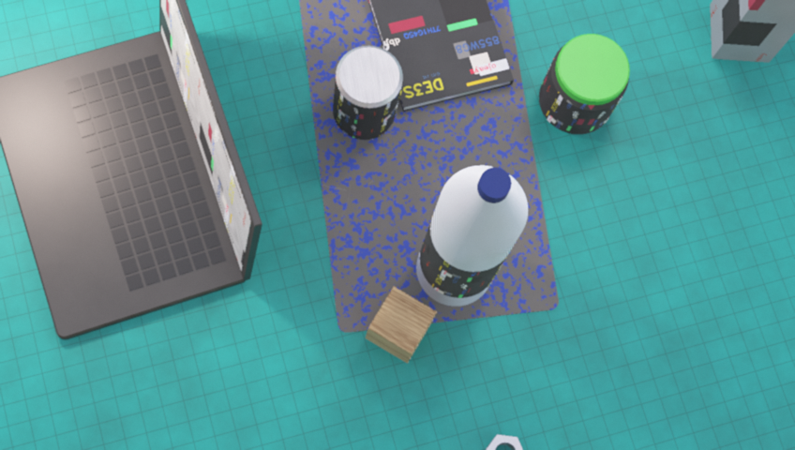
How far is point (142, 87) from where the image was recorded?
1543mm

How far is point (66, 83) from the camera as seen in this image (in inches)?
60.47

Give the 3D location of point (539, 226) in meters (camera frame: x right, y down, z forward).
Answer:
(0.165, 0.002, 1.545)

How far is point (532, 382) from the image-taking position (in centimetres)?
149.3

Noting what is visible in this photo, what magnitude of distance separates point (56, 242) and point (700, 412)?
2.449ft

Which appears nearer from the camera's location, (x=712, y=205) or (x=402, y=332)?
(x=402, y=332)

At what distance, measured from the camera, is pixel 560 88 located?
4.933 ft

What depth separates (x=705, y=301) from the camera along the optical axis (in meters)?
1.536

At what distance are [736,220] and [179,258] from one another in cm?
64.9

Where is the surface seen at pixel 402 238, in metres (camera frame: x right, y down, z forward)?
(0.006, 0.016, 1.527)

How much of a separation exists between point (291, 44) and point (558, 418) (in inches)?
21.21

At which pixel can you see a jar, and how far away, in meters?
[584,83], 1.489 meters

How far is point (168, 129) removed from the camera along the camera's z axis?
1531 mm

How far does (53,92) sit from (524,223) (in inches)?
23.26

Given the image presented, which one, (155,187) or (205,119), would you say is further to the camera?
(155,187)

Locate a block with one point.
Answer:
[400,324]

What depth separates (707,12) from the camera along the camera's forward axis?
1.644 m

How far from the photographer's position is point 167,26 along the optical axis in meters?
1.491
